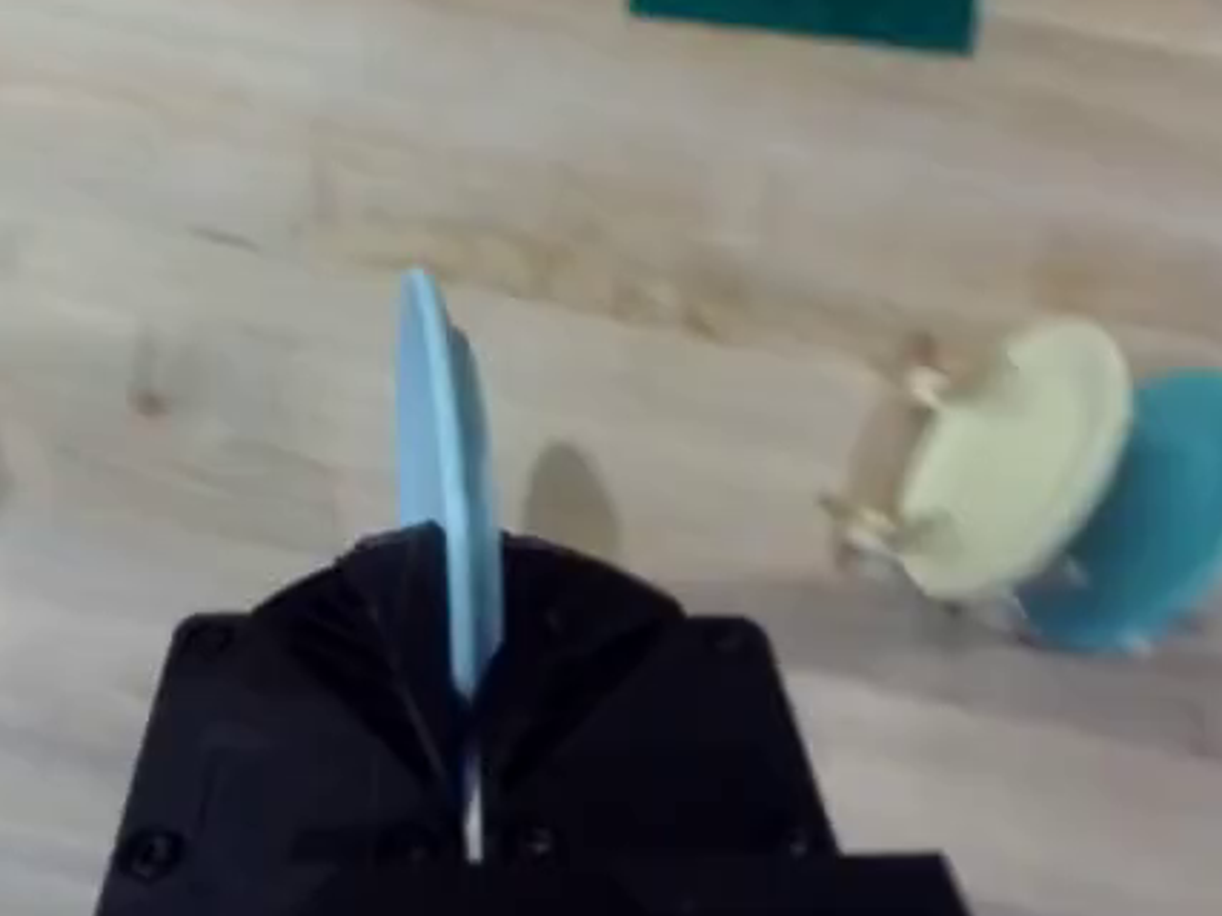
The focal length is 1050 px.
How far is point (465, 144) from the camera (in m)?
0.491
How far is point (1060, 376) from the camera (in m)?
0.380
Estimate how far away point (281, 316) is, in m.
0.483
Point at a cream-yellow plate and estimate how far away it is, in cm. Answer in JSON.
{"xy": [1014, 459], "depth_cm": 38.7}
